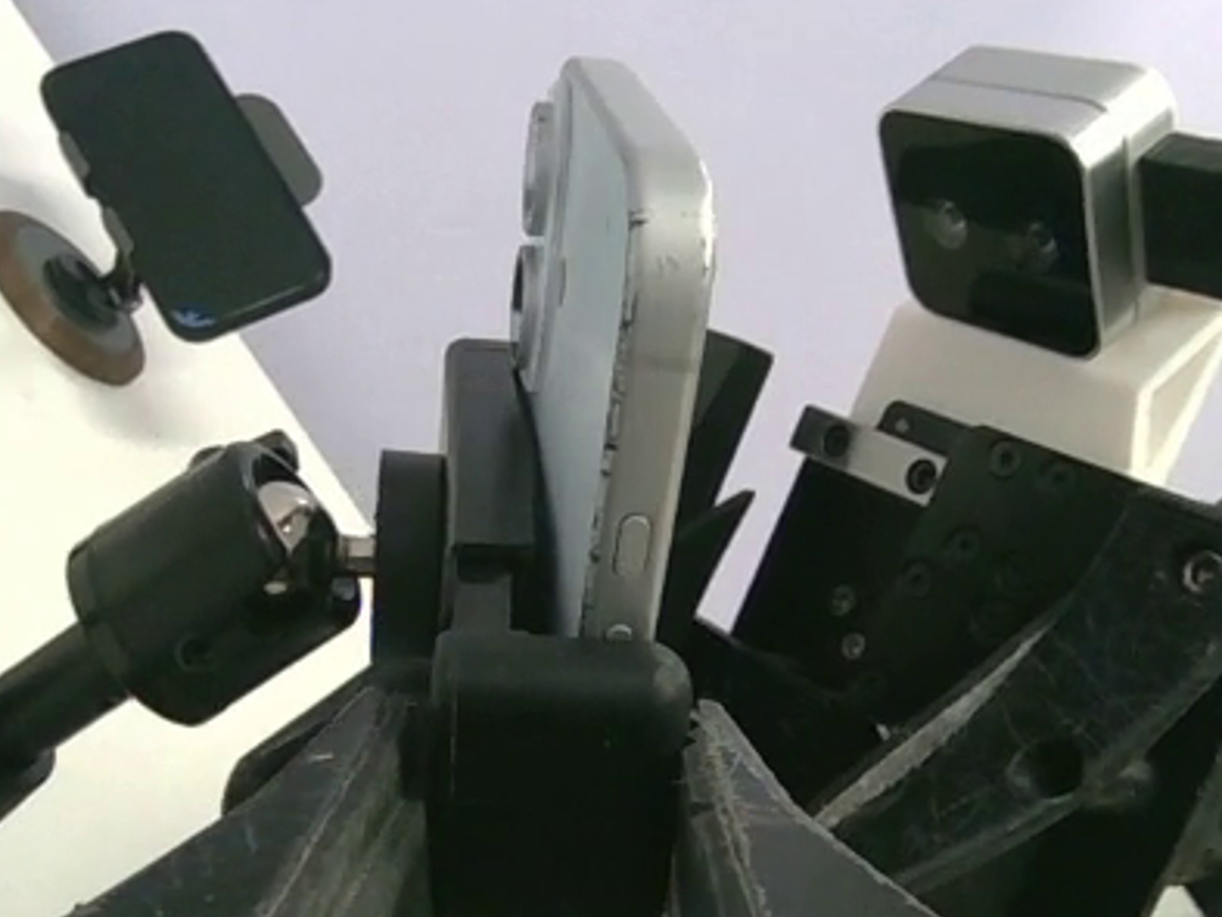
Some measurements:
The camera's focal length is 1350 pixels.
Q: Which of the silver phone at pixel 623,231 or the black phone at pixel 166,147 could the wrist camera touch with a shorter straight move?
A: The silver phone
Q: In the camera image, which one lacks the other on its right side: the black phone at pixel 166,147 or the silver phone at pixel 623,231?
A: The silver phone
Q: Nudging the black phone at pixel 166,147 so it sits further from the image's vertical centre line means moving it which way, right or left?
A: Left
